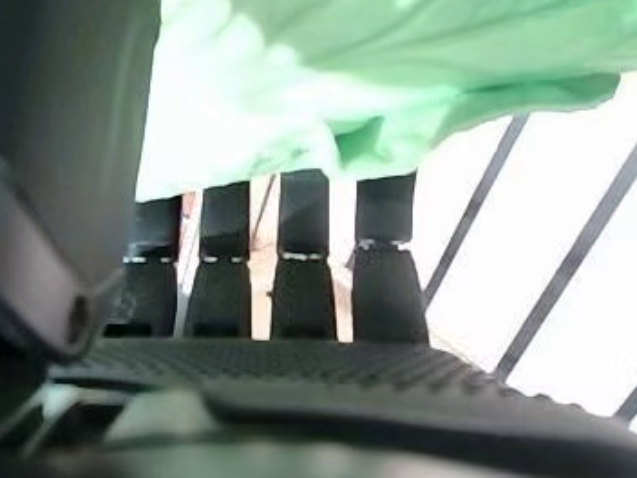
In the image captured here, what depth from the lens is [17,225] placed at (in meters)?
0.04

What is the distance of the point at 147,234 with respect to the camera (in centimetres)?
12.6

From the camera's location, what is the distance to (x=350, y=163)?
0.417ft

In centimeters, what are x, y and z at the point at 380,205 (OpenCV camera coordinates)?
(1.5, -0.8, 13.4)

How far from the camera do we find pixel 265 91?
11.1 cm

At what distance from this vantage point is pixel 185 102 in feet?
0.36

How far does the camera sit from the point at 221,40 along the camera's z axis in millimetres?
104

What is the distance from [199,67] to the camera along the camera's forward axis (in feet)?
0.35

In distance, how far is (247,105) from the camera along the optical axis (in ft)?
0.37

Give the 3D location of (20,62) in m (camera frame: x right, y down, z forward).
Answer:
(-0.026, -0.015, 0.043)

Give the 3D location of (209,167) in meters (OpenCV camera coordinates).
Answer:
(-0.025, -0.016, 0.121)

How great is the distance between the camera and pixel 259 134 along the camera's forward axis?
0.12m
